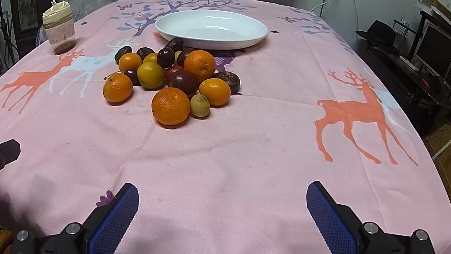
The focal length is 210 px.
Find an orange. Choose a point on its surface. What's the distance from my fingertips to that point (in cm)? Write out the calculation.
Where the fingertips would meet: at (225, 183), depth ≈ 12.9 cm
Orange: at (170, 104), depth ≈ 21.6 cm
Ahead = object depth − fingertip depth = 21.6 − 12.9 = 8.7 cm
Right of the fingertips ≈ -5.7 cm
Down from the fingertips ≈ -5.8 cm
Total distance = √(ahead² + right² + down²) = √(8.7² + (-5.7)² + (-5.8)²) = 11.9 cm
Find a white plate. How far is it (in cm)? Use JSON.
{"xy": [202, 27], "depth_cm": 48.2}
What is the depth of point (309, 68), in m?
0.36
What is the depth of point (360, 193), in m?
0.17
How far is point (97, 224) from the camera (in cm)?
6.6
